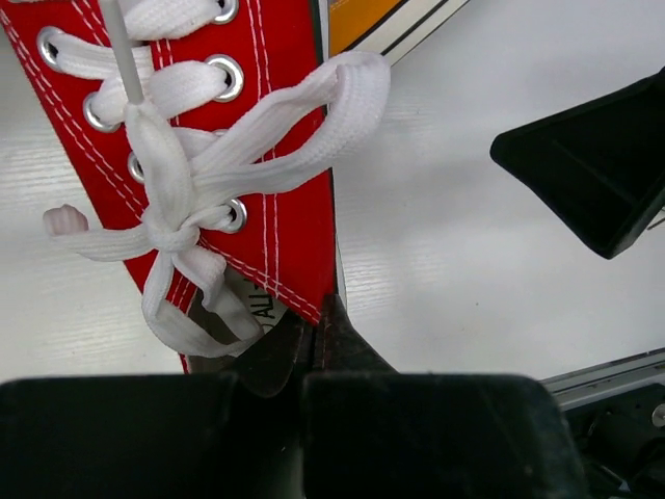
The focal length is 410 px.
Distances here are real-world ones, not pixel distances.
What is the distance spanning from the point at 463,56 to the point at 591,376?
1.204 ft

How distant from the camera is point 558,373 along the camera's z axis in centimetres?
44.3

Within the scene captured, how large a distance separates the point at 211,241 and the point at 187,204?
0.049ft

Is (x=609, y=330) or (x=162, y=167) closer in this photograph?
(x=162, y=167)

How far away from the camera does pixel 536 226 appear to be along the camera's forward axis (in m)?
0.403

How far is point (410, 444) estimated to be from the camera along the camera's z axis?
31 millimetres

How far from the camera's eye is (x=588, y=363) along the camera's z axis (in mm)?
452

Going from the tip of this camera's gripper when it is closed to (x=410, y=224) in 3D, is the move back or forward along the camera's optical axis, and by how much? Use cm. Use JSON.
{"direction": "forward", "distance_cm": 21.7}

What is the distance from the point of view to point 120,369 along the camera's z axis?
31.9 cm

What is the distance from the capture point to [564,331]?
43.5cm

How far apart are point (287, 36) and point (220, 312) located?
0.084 m

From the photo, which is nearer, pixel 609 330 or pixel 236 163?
pixel 236 163

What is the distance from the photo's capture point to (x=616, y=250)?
0.152m

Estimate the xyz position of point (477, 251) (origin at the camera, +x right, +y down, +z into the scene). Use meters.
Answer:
(0.136, -0.004, 0.389)

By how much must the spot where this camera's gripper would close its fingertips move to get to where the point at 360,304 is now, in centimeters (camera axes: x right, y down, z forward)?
(2.8, 2.7, 21.6)

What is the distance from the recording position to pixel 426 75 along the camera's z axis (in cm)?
34.8

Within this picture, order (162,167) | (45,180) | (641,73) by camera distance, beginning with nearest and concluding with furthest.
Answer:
(162,167), (45,180), (641,73)

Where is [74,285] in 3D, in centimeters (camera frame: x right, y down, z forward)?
(-19.5, 2.2, 30.0)

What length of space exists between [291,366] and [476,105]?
0.352 meters

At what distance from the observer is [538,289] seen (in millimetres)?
417

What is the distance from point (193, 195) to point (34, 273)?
25.7cm

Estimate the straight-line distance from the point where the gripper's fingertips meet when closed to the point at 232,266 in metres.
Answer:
0.039

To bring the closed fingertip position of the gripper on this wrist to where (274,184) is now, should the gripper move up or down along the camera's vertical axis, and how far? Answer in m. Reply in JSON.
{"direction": "up", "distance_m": 0.035}

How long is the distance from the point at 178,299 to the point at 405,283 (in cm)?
27.2

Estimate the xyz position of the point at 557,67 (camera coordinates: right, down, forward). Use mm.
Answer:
(210, -178, 381)

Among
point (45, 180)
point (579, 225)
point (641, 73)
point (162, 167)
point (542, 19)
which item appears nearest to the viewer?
point (162, 167)
